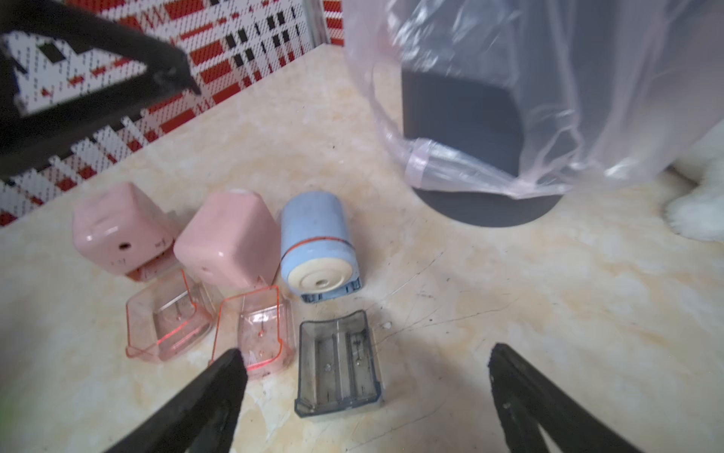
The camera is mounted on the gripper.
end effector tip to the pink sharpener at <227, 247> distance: 15 cm
